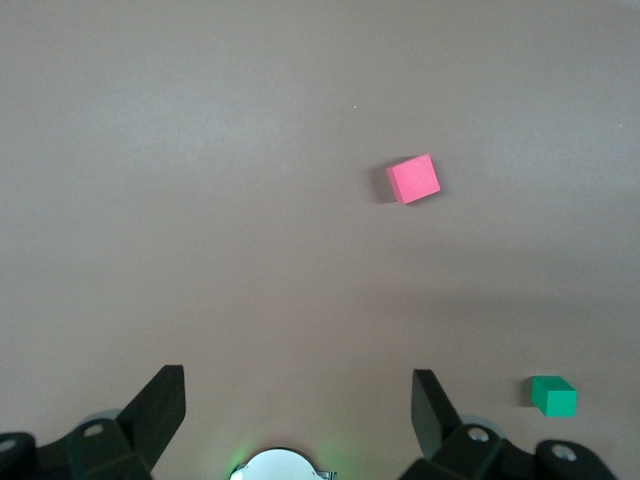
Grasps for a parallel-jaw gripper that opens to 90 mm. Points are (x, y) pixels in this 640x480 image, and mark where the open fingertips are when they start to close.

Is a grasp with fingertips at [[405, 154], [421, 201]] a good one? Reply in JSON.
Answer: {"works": true}

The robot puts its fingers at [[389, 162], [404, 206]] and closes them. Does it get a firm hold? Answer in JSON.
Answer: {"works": true}

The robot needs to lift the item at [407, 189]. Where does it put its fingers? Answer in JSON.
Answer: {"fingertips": [[400, 155], [420, 202]]}

